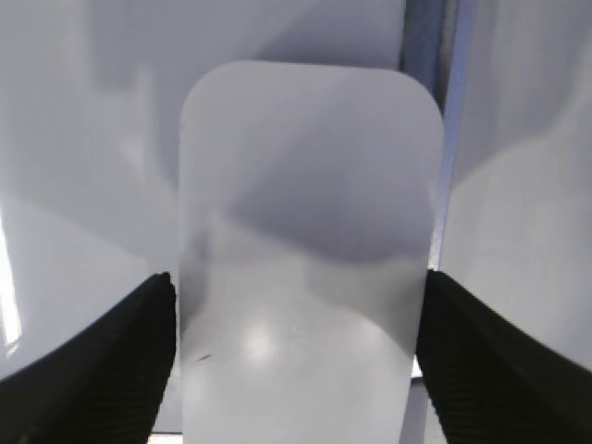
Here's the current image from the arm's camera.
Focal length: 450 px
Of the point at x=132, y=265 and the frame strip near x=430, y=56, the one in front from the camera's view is the frame strip near x=430, y=56.
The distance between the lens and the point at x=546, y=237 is 154 mm.
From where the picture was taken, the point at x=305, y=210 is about 105 mm away.
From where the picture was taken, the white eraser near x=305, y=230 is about 106 mm away.
